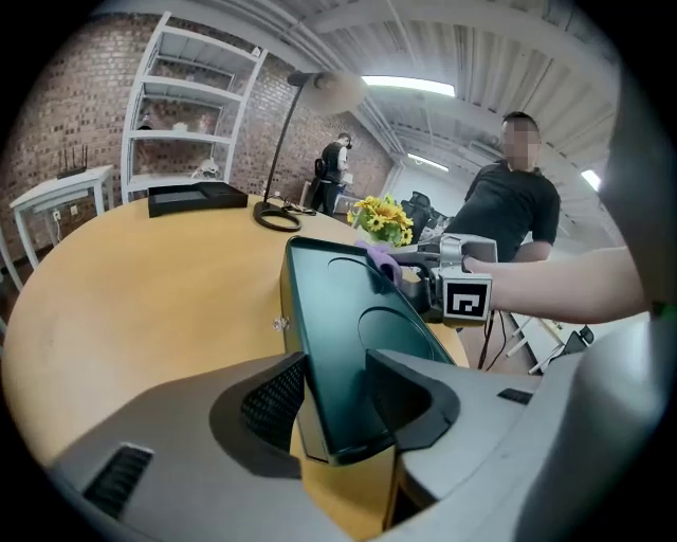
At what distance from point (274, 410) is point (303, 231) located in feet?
1.52

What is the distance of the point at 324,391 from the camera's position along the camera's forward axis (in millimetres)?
99

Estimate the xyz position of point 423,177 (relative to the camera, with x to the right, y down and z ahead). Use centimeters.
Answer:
(251.1, -272.6, 402.5)

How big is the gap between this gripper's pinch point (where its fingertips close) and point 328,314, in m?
0.04

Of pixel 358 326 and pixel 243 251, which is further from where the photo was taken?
pixel 243 251

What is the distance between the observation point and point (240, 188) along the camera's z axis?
2.01 meters

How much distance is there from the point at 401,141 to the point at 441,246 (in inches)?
201.81

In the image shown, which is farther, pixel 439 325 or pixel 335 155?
pixel 335 155

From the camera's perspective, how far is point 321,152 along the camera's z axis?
2712 mm

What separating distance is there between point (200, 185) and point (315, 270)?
2.159 feet

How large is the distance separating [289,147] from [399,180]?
368.2 centimetres

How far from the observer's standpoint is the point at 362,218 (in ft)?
1.33

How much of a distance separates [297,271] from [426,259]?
184mm

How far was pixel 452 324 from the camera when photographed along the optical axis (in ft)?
0.56

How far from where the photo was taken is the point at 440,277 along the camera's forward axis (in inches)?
6.71

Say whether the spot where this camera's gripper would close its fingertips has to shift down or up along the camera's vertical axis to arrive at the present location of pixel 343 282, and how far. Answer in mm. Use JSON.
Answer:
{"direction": "up", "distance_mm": 39}

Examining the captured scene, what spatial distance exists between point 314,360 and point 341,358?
0.02 m

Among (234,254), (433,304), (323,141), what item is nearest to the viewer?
(433,304)

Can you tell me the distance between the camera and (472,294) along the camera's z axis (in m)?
0.15

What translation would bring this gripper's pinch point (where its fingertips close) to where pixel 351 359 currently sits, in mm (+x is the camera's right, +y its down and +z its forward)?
(3, 19, 9)

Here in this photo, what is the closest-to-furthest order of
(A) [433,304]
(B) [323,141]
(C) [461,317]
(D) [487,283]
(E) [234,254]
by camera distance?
(D) [487,283], (C) [461,317], (A) [433,304], (E) [234,254], (B) [323,141]

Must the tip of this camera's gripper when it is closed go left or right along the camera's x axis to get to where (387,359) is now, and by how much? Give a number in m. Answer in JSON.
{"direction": "right", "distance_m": 0.024}

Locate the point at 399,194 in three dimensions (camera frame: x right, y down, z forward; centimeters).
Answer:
(191.1, -237.3, 459.7)

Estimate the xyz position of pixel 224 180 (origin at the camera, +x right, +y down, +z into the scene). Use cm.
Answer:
(-115.8, -90.7, 130.4)

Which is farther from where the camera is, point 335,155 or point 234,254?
point 335,155

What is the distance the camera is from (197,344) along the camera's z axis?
0.423ft

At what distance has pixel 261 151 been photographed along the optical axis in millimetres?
1917
